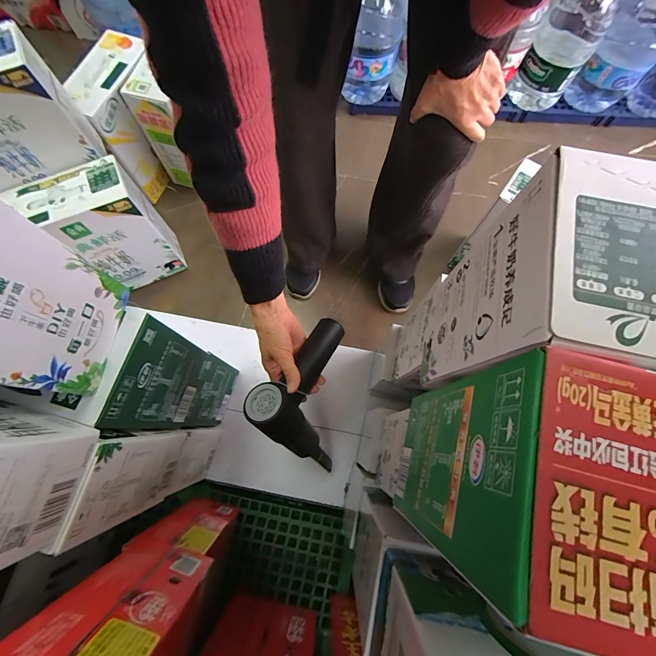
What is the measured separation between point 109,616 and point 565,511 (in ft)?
1.126

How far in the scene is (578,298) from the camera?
15.2 centimetres

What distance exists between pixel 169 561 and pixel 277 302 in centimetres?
33.0

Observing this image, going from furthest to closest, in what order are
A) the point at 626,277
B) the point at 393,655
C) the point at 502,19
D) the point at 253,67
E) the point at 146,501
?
the point at 146,501 > the point at 502,19 > the point at 253,67 > the point at 393,655 > the point at 626,277

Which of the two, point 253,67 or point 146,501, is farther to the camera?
point 146,501

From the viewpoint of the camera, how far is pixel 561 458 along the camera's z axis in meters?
0.131

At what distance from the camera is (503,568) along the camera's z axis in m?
0.127

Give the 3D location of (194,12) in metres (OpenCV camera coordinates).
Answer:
(-0.084, -0.199, 0.208)

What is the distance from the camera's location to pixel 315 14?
1.321ft

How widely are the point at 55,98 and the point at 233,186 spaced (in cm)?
54.8

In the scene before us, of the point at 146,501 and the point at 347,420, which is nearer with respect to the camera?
the point at 146,501

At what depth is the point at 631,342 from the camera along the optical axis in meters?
0.146

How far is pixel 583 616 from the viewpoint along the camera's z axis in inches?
4.53

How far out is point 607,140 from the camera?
3.460ft

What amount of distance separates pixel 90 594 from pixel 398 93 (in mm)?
1289

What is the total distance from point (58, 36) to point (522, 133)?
1637 millimetres

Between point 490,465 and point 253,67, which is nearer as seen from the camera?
point 490,465

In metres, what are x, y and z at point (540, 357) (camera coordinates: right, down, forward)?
(0.092, 0.013, 0.144)

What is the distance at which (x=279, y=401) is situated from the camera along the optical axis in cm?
41.8

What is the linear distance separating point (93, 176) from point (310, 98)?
0.497 metres

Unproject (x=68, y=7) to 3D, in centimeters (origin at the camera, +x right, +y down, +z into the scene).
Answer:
(-81.6, -100.5, 103.5)

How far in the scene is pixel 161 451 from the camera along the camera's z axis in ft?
1.512

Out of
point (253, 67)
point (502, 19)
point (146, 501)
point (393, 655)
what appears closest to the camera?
point (393, 655)
